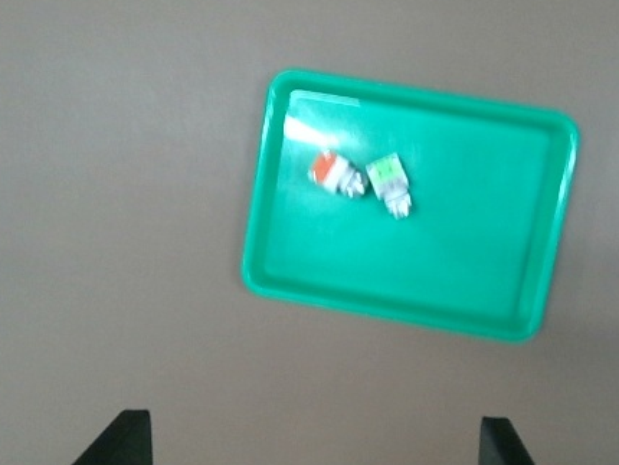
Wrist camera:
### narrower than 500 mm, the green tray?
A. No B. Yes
B

